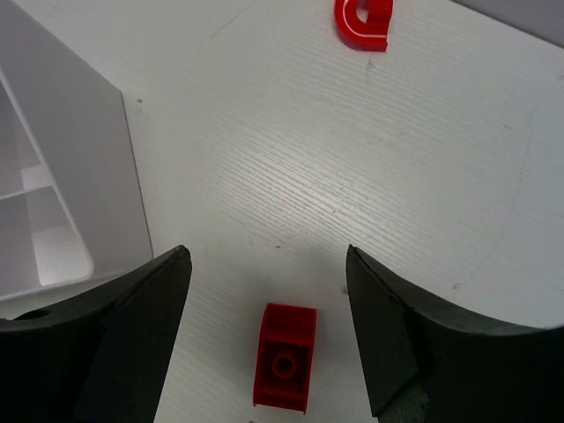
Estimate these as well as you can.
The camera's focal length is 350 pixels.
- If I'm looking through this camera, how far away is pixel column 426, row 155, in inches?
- 9.4 inches
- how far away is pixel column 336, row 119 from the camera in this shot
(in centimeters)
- 24.7 centimeters
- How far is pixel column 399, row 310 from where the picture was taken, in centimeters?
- 8.5 centimeters
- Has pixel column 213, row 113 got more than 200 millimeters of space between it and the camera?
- yes
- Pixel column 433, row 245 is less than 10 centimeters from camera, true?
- no
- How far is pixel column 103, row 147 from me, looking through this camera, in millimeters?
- 217 millimeters
